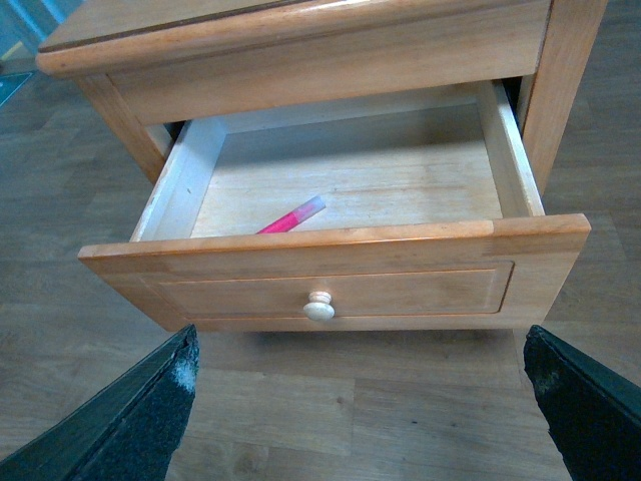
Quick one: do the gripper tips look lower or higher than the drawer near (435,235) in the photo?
Lower.
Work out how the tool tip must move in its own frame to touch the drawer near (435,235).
2.6 in to the right, then 2.1 in down, then 5.9 in forward.
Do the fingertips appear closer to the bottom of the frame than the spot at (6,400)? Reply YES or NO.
NO.
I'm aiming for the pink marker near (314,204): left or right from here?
Left.
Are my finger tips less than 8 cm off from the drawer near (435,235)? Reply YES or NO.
NO.
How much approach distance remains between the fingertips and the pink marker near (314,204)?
Approximately 12.6 in.
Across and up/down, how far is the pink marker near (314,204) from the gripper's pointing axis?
0.6 in to the left, then 4.3 in down.
